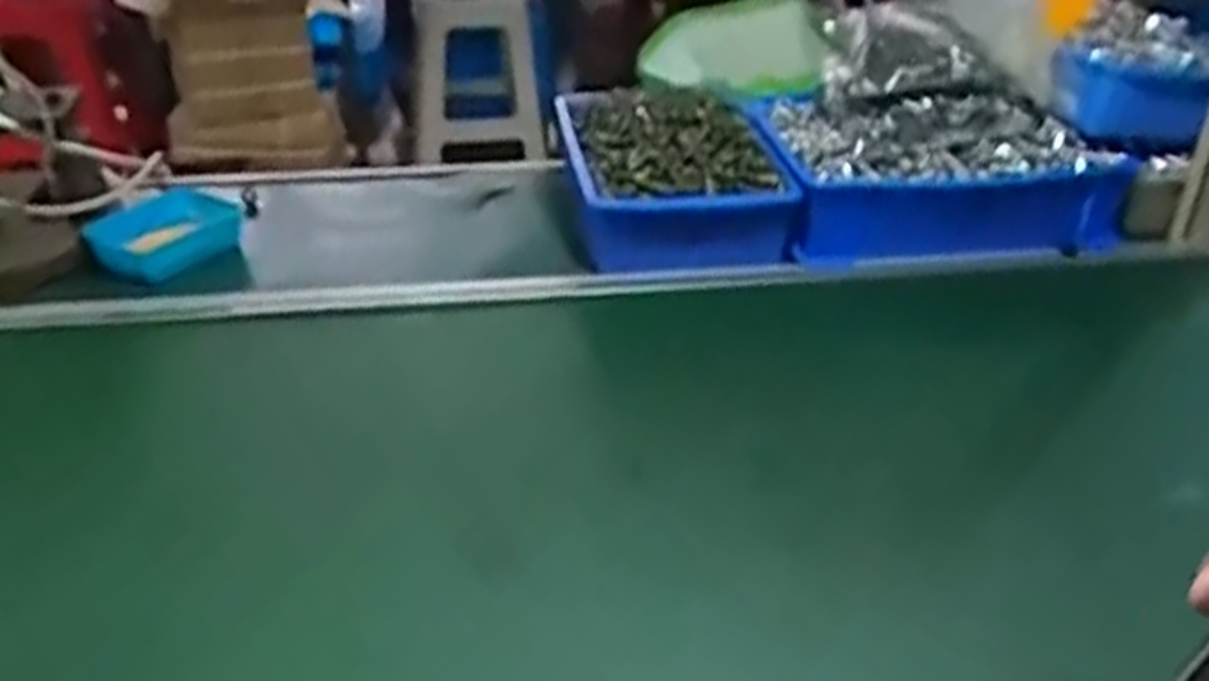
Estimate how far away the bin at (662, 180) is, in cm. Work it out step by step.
Edge pixels: (571, 194), (802, 194)
Real span ≈ 25.0 cm
Span in pixels = 802 - 571 = 231 px
Focal length ≈ 1120 px
Distance = focal length * real span / span in pixels = 1120 * 25.0 / 231 = 121.2 cm
